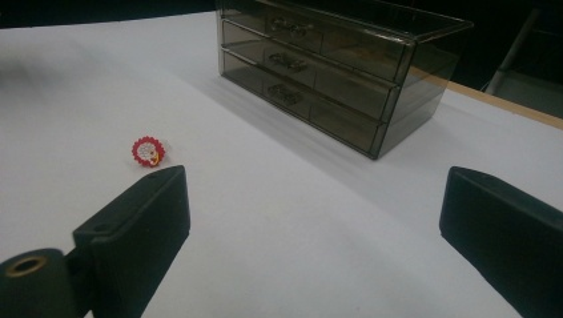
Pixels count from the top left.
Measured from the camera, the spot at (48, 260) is 51 millimetres away.
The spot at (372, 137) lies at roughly 246 millimetres from the camera.
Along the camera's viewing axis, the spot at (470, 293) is 161 millimetres out.
